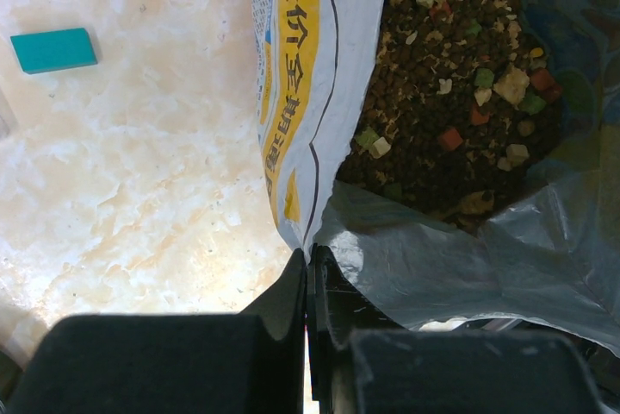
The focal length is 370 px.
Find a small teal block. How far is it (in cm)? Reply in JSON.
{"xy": [50, 51], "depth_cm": 27.8}
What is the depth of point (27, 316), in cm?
30.6
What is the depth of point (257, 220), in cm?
36.2
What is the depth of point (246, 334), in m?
0.034
